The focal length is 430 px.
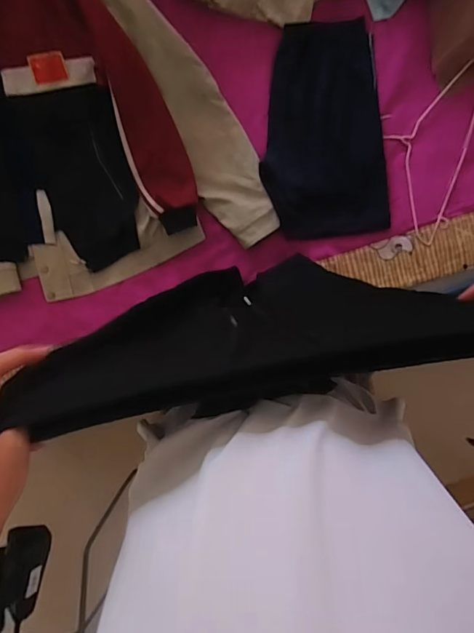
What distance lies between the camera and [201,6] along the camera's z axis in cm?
93.6

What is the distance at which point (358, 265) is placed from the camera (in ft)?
3.32

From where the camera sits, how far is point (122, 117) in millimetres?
850

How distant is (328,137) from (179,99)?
333 mm

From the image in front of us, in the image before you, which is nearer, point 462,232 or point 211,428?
point 211,428

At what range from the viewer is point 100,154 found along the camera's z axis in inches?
34.75

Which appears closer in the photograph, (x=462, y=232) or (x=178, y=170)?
(x=178, y=170)

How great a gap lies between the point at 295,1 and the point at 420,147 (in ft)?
1.37

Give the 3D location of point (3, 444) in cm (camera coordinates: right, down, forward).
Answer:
(-17.9, 9.8, 32.9)

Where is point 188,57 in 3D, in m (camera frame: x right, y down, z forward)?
(-0.097, -0.518, 0.855)

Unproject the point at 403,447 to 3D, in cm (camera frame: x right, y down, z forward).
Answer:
(14.7, 11.6, 37.9)

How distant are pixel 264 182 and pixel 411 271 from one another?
407 mm

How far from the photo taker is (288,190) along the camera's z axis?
3.175ft

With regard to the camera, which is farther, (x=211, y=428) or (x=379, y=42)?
(x=379, y=42)

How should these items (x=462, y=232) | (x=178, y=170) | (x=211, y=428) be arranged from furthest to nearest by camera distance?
(x=462, y=232) → (x=178, y=170) → (x=211, y=428)

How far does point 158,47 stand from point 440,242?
0.75 meters

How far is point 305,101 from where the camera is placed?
3.019 feet

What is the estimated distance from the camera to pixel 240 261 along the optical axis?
996mm

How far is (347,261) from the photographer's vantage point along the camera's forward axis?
1.00 m

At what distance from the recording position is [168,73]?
0.86 m

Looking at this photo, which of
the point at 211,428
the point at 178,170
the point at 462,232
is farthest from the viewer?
the point at 462,232

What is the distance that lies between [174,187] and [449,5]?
2.329 feet

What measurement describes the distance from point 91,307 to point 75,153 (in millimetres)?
334
